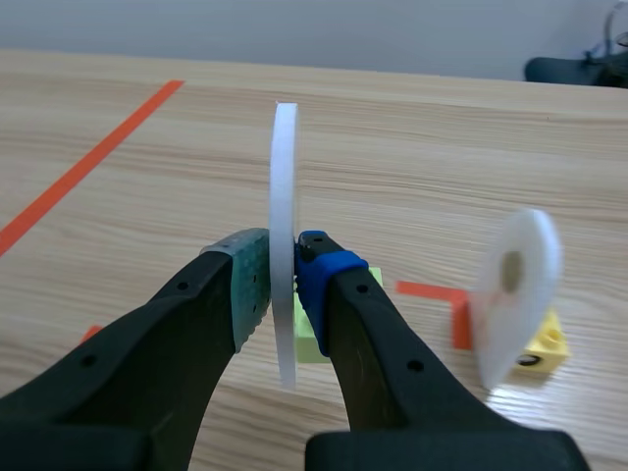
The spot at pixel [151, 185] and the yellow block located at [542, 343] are 29cm apart.
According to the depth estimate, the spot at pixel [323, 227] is 28cm from the camera.
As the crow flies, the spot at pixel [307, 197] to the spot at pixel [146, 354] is 24cm.
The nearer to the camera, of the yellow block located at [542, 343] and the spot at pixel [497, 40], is the yellow block located at [542, 343].
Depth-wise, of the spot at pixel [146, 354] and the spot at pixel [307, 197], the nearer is the spot at pixel [146, 354].
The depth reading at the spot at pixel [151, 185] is 31cm.
